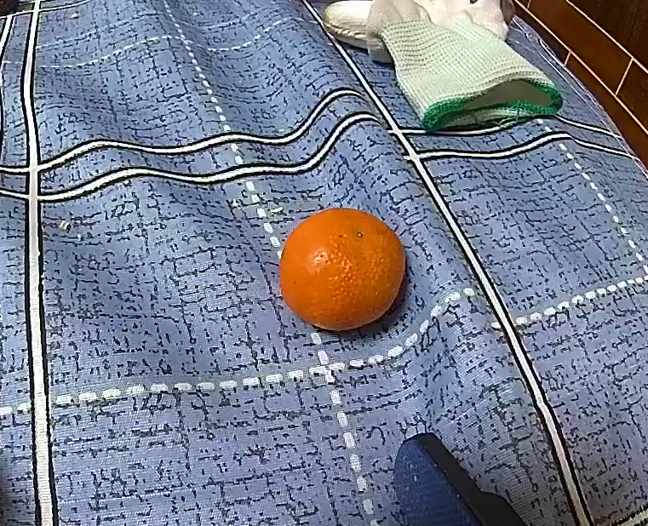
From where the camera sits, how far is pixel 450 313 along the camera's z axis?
124 millimetres

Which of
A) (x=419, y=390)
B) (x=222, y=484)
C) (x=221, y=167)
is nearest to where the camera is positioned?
(x=222, y=484)

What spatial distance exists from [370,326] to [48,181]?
0.355ft

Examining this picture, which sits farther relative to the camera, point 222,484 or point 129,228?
point 129,228

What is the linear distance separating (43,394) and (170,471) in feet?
0.12

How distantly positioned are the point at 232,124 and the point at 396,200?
7.0 centimetres

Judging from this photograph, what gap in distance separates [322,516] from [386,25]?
197mm

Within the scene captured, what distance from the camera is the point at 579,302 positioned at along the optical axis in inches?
6.20

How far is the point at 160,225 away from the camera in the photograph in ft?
0.47

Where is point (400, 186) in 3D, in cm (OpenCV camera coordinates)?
(2.3, -2.1, 14.8)

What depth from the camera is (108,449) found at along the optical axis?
0.334 ft

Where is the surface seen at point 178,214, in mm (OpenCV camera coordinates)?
(-42, -14, 147)

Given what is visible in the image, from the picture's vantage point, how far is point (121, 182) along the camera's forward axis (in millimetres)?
151

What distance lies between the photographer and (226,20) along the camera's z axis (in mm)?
237

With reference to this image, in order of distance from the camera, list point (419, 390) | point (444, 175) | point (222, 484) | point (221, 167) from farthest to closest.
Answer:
1. point (444, 175)
2. point (221, 167)
3. point (419, 390)
4. point (222, 484)

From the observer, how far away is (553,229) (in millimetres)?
177

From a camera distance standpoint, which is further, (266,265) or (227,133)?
(227,133)

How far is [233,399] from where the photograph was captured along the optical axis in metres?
0.12

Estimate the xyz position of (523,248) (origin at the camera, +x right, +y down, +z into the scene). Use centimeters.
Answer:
(6.9, -0.5, 16.9)

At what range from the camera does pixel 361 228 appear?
12.9 centimetres

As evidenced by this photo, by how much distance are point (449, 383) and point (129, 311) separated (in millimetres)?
81

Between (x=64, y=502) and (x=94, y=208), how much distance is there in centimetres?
8.9

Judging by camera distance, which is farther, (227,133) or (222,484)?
(227,133)
